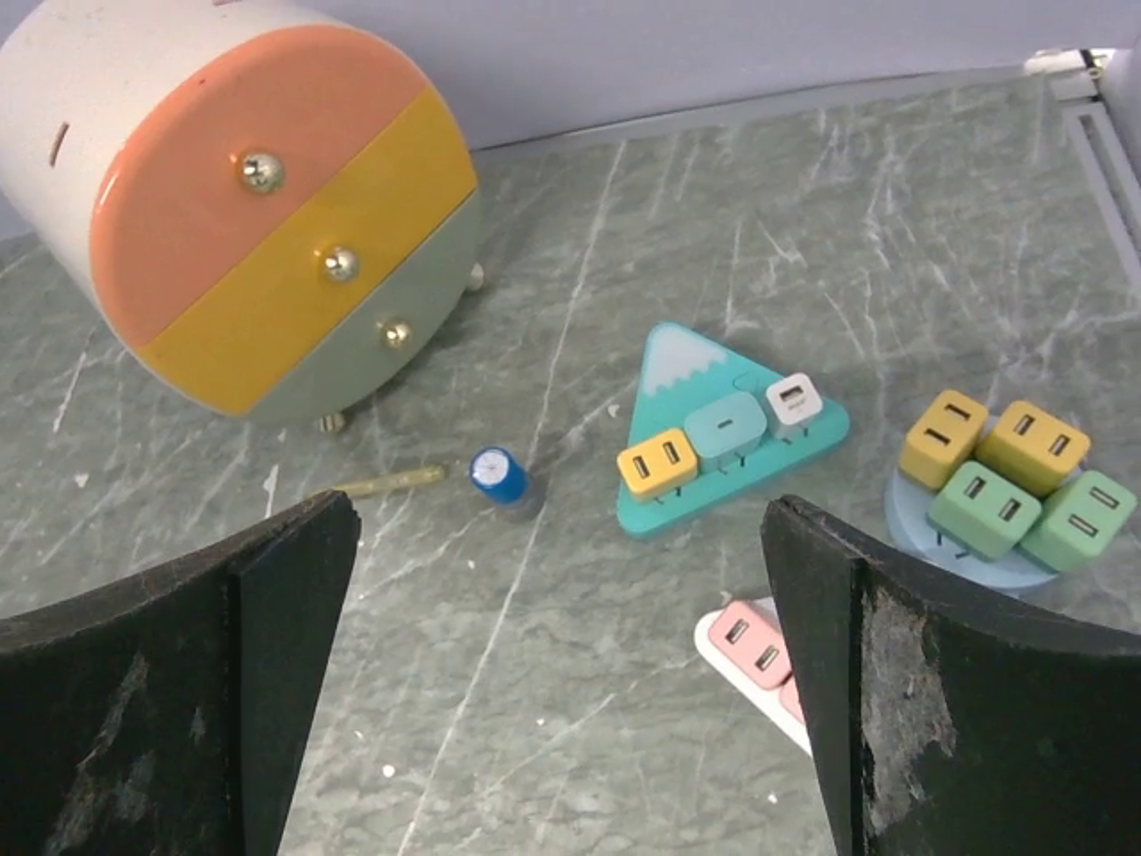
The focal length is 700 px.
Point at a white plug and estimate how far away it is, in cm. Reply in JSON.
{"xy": [794, 398], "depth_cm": 38.8}
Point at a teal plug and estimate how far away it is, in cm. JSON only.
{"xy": [726, 430], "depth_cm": 38.1}
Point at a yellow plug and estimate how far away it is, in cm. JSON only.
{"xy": [658, 460], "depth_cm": 37.9}
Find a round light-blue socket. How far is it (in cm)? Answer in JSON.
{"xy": [926, 528], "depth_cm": 38.1}
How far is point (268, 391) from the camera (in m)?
0.44
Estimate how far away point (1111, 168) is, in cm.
48.8
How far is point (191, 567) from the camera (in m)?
0.10
